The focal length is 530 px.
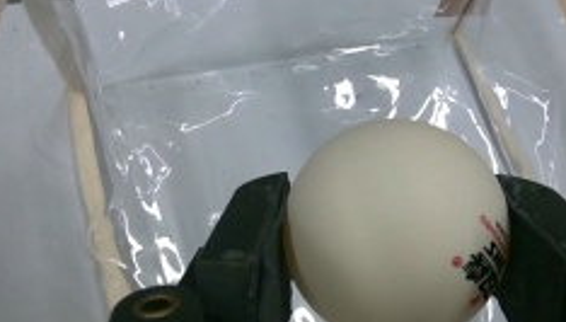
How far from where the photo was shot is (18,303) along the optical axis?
26.6cm

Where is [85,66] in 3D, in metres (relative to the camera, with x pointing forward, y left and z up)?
(0.299, 0.104, 0.050)

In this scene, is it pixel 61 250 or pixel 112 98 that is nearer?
pixel 61 250

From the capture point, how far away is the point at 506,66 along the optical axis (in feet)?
1.132

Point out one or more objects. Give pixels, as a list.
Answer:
- white ball (393, 231)

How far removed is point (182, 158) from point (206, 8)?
0.102 m

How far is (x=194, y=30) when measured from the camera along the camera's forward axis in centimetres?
33.4

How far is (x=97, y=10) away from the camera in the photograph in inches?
13.11

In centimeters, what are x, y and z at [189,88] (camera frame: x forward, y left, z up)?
(32.0, 5.3, 4.2)

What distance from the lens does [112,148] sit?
301mm

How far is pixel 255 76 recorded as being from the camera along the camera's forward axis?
1.071 ft

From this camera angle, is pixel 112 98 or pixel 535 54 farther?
pixel 535 54

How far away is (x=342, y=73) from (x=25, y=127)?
18.1cm

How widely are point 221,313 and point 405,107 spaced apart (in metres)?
0.276

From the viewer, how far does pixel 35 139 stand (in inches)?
11.81

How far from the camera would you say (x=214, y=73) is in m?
0.325

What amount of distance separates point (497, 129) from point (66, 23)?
0.246m
